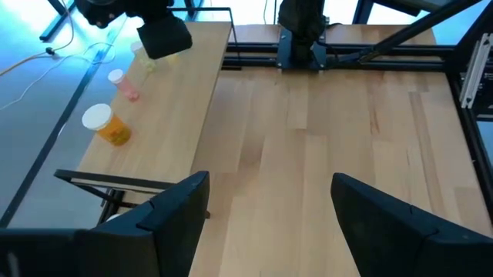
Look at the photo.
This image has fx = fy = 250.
distance camera to the pinkish bottle near 117,77 (centimeters)	43
the small orange bottle near 102,121 forward separation from the gripper tips along the gripper's pointing direction (centimeters)	28
fingertip aim correction toward the pinkish bottle near 117,77 (centimeters)	24 to the left / 1 up
